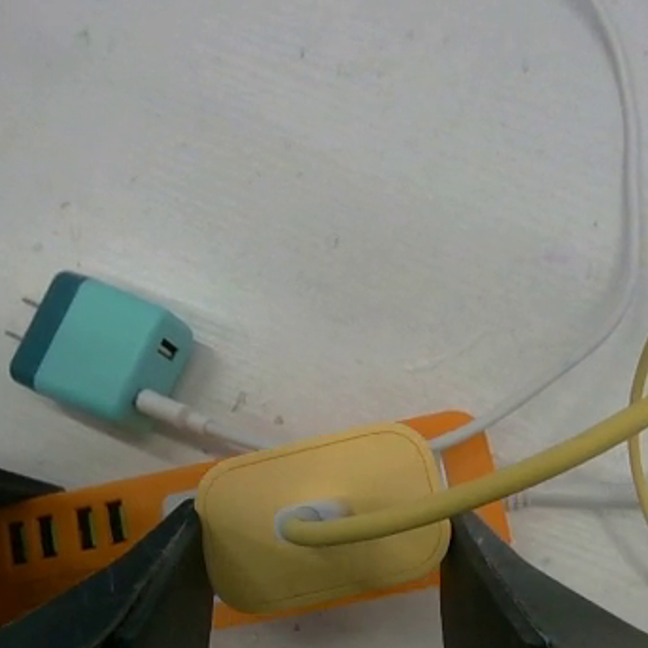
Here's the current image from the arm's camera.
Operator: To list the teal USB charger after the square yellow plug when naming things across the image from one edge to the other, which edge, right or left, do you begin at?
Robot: right
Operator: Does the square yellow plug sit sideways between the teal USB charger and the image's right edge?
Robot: yes
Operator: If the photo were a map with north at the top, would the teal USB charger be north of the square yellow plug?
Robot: yes
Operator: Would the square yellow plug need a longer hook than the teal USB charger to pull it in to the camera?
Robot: no
